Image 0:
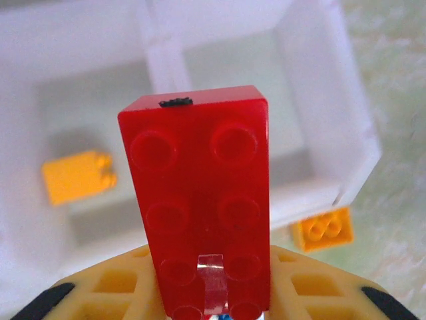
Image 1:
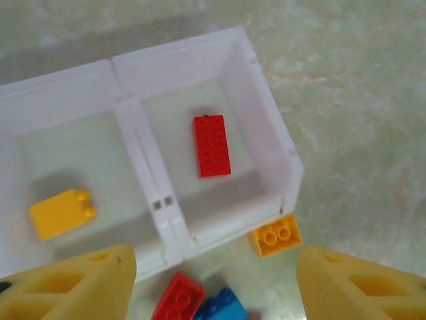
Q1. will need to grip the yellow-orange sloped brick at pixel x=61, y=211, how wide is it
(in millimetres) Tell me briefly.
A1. Best guess: 32 mm.

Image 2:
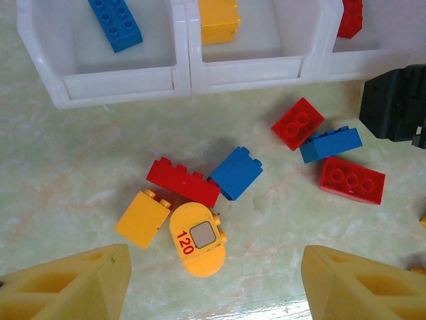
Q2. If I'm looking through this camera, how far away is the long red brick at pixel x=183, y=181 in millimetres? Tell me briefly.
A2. Looks like 228 mm.

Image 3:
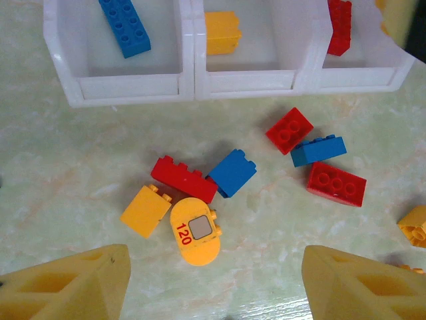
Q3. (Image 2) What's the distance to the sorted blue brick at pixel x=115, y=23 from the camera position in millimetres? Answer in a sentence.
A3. It's about 252 mm away.

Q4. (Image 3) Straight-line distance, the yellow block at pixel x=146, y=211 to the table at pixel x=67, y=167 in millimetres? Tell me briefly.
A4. Straight line: 100 mm.

